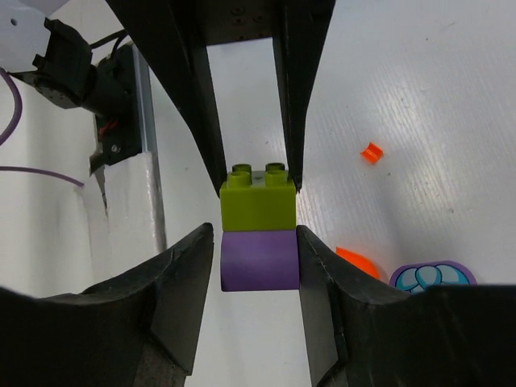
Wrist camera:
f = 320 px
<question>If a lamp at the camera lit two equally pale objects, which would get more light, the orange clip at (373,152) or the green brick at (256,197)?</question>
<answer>the green brick</answer>
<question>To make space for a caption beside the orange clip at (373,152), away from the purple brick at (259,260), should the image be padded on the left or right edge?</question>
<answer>right</answer>
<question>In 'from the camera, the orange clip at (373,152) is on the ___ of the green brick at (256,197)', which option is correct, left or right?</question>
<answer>right</answer>
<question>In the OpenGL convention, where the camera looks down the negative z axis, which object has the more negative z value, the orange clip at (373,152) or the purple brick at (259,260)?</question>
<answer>the orange clip</answer>
